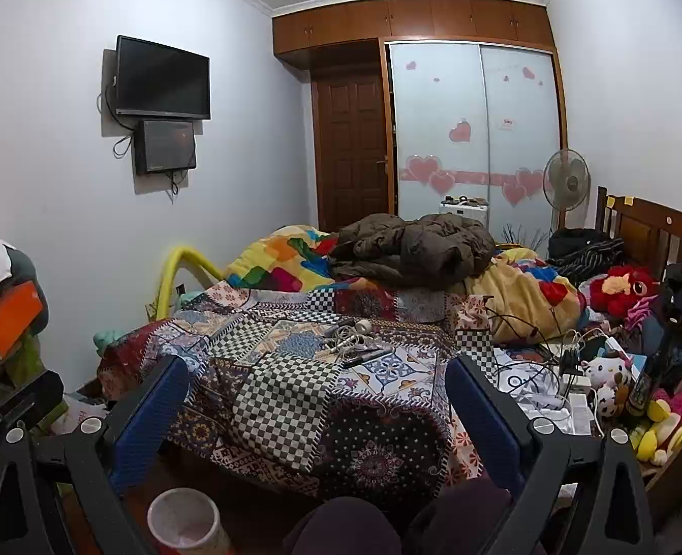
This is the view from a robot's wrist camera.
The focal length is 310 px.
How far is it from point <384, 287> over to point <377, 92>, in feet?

8.6

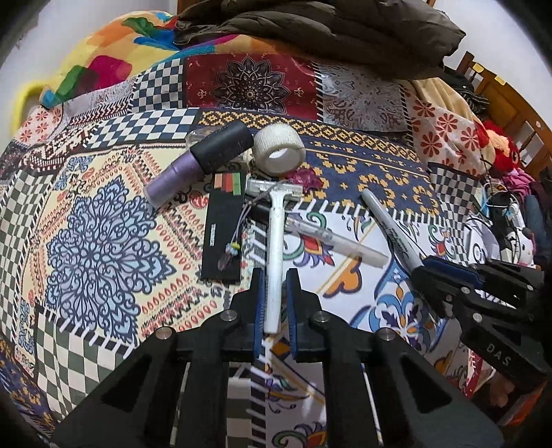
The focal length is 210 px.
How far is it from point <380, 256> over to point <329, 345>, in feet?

0.3

